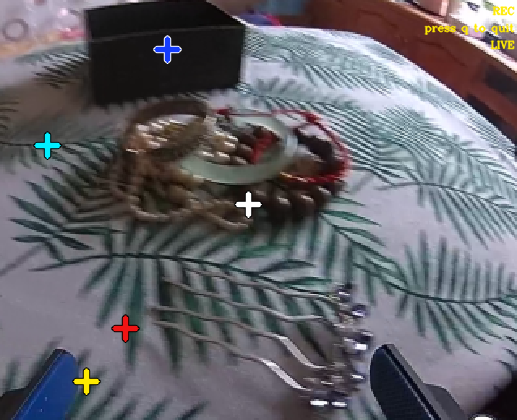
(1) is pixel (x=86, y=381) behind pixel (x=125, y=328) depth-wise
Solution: Nope
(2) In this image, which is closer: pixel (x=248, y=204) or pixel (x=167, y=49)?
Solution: Pixel (x=248, y=204)
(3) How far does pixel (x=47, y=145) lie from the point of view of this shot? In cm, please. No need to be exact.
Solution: 22cm
